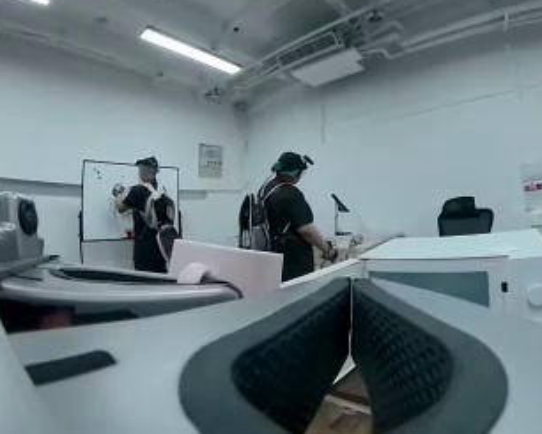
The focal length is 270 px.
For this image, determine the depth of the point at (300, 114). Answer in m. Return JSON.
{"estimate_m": 3.91}

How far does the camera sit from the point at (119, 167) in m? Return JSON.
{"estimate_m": 3.30}

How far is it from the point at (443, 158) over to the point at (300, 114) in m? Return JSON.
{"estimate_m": 2.29}

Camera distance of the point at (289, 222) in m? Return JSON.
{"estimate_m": 1.77}

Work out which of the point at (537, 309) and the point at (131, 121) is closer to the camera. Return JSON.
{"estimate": "point at (537, 309)"}

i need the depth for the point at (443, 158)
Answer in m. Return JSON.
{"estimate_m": 2.41}

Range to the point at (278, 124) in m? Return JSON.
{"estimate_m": 4.25}

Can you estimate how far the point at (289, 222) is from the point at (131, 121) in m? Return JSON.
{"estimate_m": 3.17}

